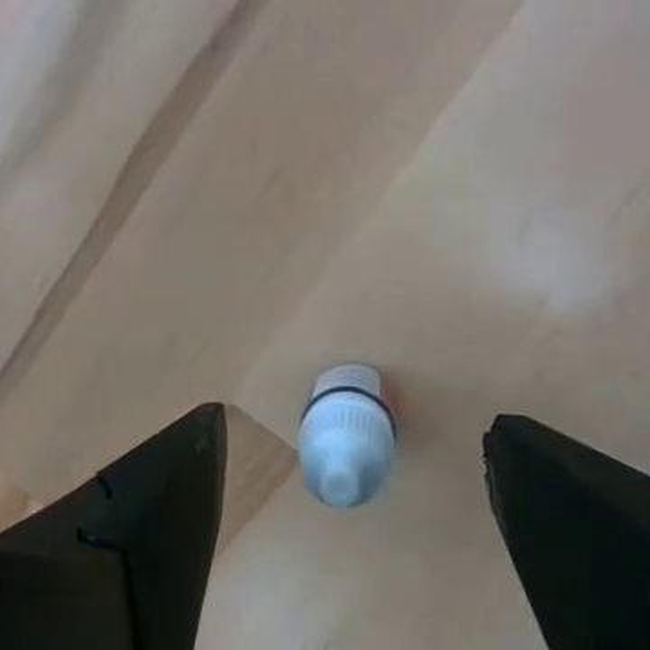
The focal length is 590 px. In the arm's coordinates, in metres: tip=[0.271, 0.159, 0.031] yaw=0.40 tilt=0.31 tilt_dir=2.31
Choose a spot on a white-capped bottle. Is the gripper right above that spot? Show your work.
White-capped bottle: at (345, 434)
Where the gripper would land: (362, 432)
Gap right in the picture ≈ -0.002 m
Gap up in the picture ≈ 0.002 m
Picture right, in the arm's axes = (cos(yaw), sin(yaw)) = (cos(0.40), sin(0.40)) = (0.921, 0.389)
Picture up, in the arm's axes = (-sin(yaw), cos(yaw)) = (-0.389, 0.921)
Move = gap right × picture right + gap up × picture up = -0.002 × (0.921, 0.389) + 0.002 × (-0.389, 0.921) = (-0.003, 0.001) m
Target = tip + move = (0.271, 0.159) + (-0.003, 0.001) = (0.268, 0.160) m
Distance to move = √((-0.003)² + 0.001²) = 0.003 m
Lined up (within 0.02 m)? 0.003 < 0.02, so yes
